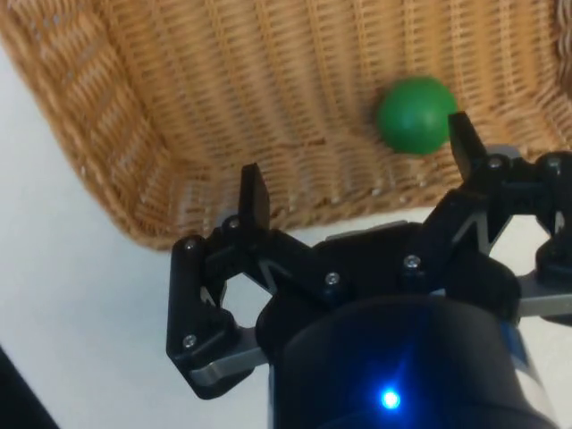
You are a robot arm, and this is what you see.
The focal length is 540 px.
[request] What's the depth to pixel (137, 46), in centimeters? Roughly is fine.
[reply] Approximately 31 centimeters.
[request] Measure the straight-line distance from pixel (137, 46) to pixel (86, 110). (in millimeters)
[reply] Somewhere around 48 millimeters.
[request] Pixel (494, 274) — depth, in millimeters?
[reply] The camera is 137 millimeters from pixel (494, 274).
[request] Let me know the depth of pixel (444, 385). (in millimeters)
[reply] About 102 millimeters.
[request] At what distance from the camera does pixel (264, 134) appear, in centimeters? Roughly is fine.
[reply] It's 33 centimeters away.
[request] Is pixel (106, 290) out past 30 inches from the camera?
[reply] No.
